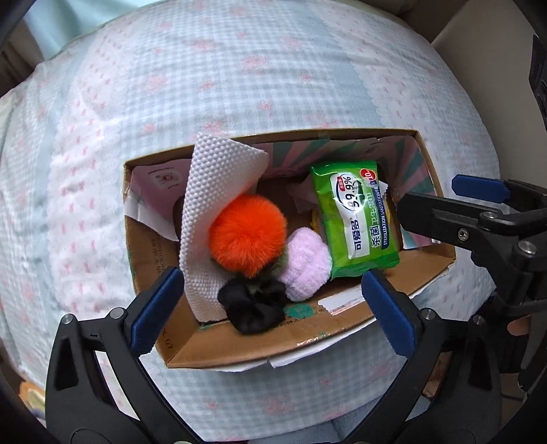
<question>What distance is the point at column 320, row 352 from the camera at?</question>
<answer>23.3 centimetres.</answer>
<question>What is the depth value of the orange pompom near column 247, row 234?</question>
<answer>16.6 centimetres.</answer>
<question>What is the distance between the white embossed cloth near column 215, row 191 and the orange pompom near column 247, row 234, measured point to point?</question>
<answer>4.3 centimetres.</answer>
<question>Estimate the camera's range to the open cardboard box near column 259, row 345.</question>
<answer>14.4 centimetres.</answer>
<question>Does the white embossed cloth near column 215, row 191 fall at a range of less than 7 centimetres from the camera? Yes or no?</question>
<answer>No.</answer>
<question>What's the depth of the black scrunchie near column 254, row 305 in this frame?</question>
<answer>16.9 centimetres.</answer>
